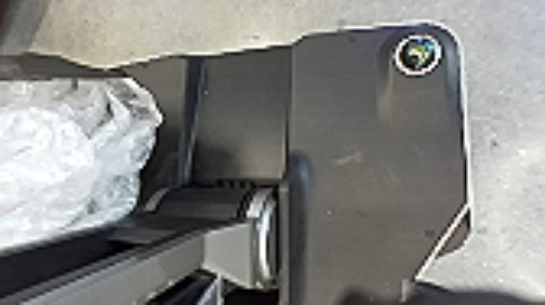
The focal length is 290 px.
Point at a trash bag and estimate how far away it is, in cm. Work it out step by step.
Location: (79, 124)
Edges: (81, 82), (81, 228)
Apparent size = 228 - 82 = 146 px
Actual size ≈ 15.2 cm
Distance from the camera = focal length · actual size / apparent size = 290 · 15.2 / 146 = 30.2 cm
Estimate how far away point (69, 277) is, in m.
0.19
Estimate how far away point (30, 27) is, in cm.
109.1
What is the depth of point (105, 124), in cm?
32.1
